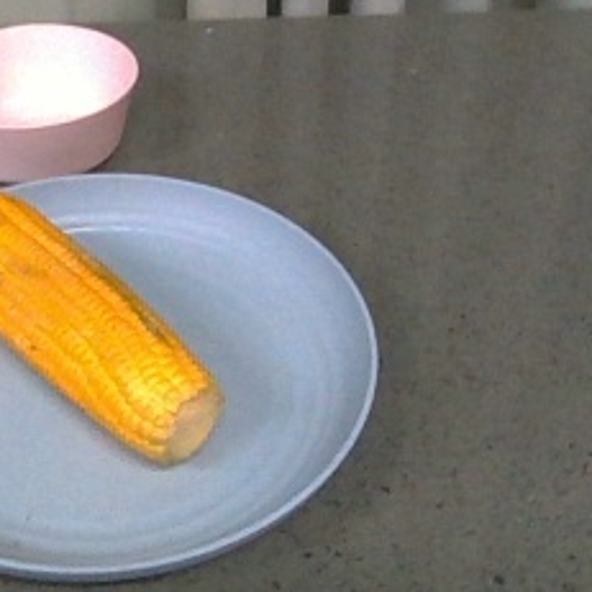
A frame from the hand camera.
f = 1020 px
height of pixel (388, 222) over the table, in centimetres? about 0.0 cm
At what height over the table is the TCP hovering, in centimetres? about 23.0 cm
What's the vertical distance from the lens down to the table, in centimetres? about 30.3 cm
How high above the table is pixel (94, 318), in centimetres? about 4.7 cm
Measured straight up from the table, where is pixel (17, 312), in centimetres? about 3.7 cm
